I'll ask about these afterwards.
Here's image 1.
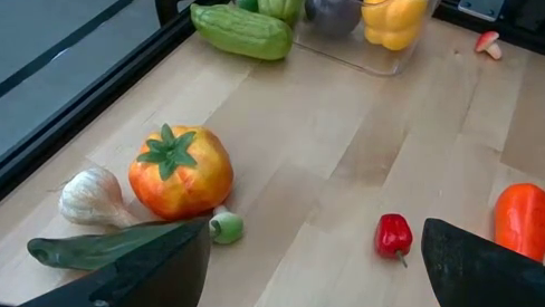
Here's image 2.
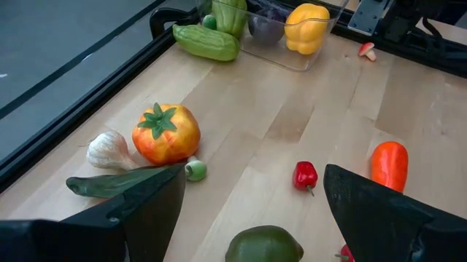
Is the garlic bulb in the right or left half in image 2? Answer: left
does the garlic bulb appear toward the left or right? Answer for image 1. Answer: left
